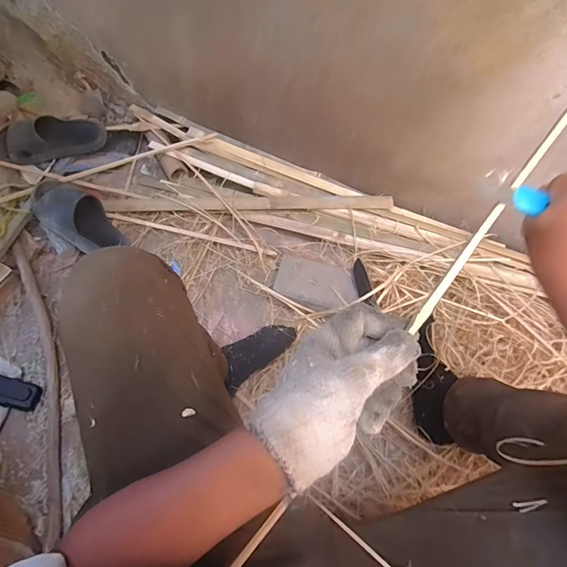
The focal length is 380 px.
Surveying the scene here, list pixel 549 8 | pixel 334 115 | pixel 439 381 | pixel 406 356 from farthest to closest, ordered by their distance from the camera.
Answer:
pixel 334 115 → pixel 439 381 → pixel 549 8 → pixel 406 356

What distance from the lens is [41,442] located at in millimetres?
715

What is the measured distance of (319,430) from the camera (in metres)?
0.27

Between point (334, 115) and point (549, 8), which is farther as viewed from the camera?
point (334, 115)

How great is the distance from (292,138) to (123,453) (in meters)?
0.81

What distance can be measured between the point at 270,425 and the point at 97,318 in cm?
18.8

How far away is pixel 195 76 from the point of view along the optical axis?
2.790ft

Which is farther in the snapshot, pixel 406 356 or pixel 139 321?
pixel 139 321

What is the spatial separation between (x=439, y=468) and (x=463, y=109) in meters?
0.65

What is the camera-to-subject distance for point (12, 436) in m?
0.72

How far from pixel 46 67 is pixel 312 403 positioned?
131.5 cm

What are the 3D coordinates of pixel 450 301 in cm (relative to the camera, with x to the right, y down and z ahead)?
(34.8, 3.3, 82.6)

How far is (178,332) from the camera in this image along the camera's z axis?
0.39m

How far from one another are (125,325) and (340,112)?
70.3 centimetres

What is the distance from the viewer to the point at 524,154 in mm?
711

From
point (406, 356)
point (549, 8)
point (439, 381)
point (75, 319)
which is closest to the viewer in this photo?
point (406, 356)

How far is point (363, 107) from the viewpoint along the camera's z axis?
0.80 m

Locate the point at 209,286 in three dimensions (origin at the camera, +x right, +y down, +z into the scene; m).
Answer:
(-0.173, 0.003, 0.878)

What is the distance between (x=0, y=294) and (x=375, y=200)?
34.99 inches

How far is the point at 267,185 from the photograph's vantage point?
96.7cm

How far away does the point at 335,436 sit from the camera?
0.28 meters

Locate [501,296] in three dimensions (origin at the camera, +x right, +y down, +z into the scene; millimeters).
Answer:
(467, 23, 853)

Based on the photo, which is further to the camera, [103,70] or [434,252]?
[103,70]
